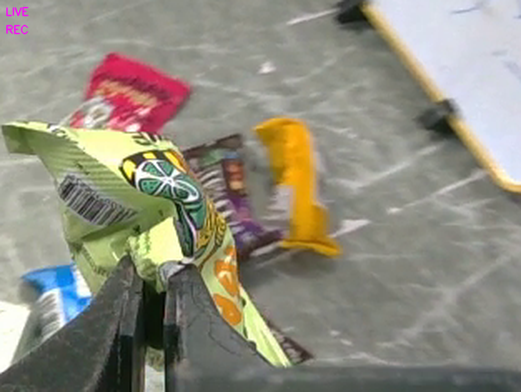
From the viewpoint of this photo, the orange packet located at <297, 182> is 49.6cm away.
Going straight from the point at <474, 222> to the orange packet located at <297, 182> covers 14.8cm.
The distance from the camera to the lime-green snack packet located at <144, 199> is 14.3cm.
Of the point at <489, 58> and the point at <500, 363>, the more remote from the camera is the point at <489, 58>.
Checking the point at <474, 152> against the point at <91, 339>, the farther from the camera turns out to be the point at <474, 152>.
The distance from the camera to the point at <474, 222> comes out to 53.2cm.
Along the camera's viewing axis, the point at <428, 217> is 53.1cm out.
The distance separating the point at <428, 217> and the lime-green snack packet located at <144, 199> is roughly 41.9cm.
